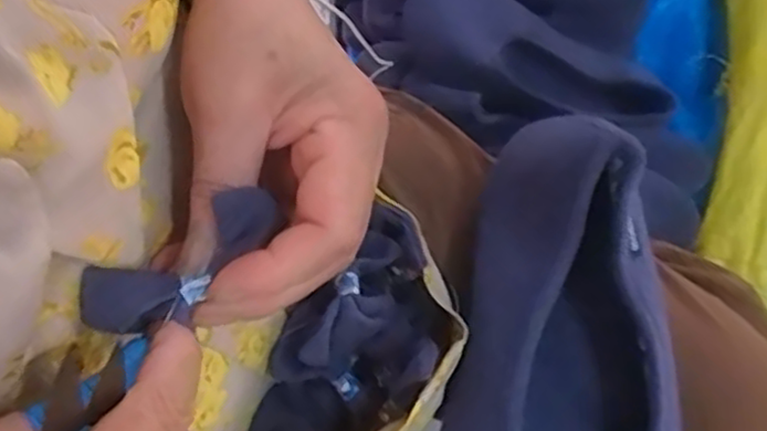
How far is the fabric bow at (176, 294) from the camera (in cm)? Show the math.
Edges: (82, 322), (278, 210)
Real size ≈ 7.4 cm
Size in pixels = √((278 − 82)² + (322 − 210)²) = 226 px
Focal length ≈ 720 px
Depth = focal length × real size ÷ size in pixels = 720 × 7.4 ÷ 226 = 23.6 cm
